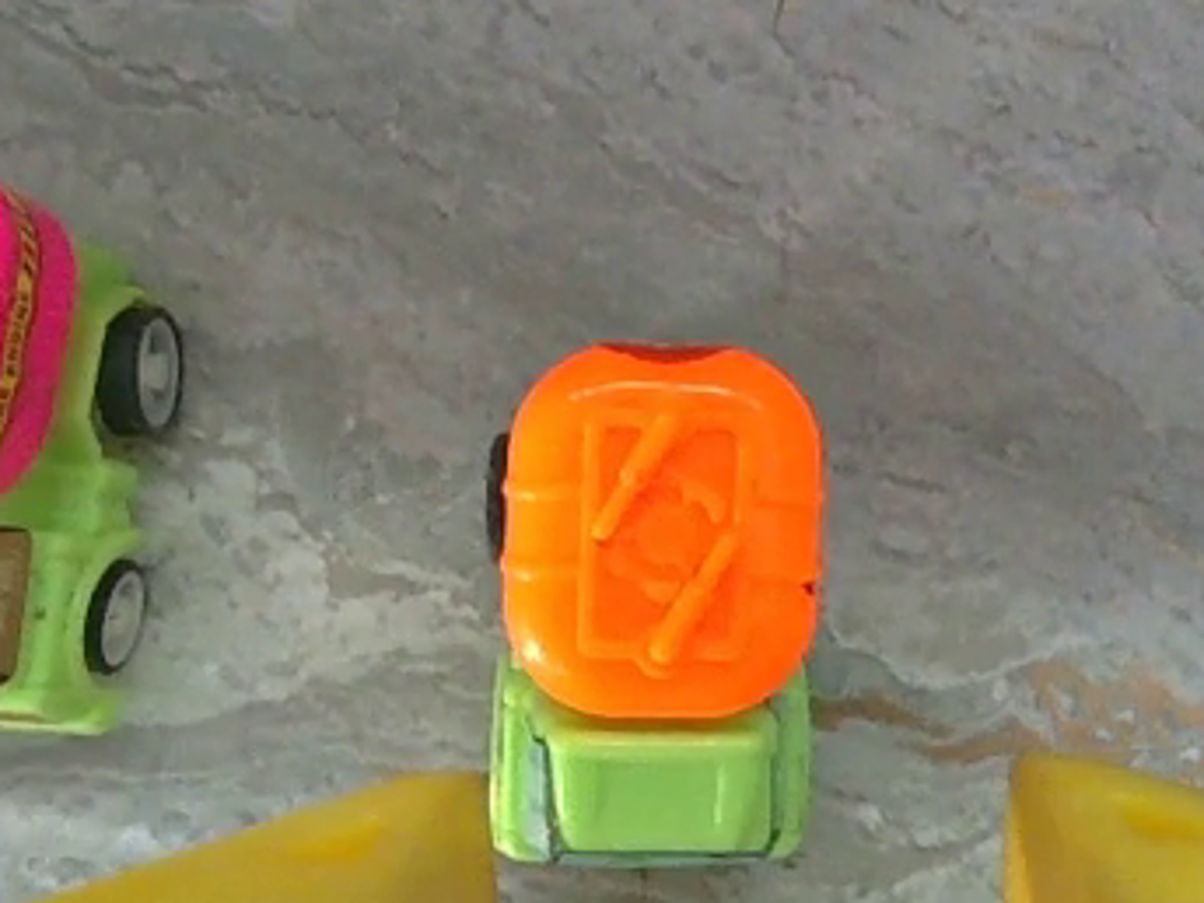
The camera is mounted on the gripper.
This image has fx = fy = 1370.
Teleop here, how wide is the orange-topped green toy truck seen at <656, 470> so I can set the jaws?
I'd say 24 mm.
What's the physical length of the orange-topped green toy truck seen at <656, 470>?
Probably 41 mm.
